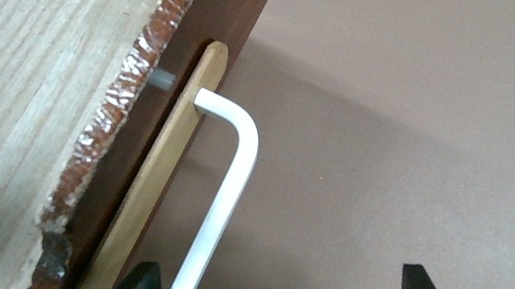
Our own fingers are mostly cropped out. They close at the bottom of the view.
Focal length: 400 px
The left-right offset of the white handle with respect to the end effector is 26 mm to the left.
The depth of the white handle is 152 mm.
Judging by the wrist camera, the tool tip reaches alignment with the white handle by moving up.
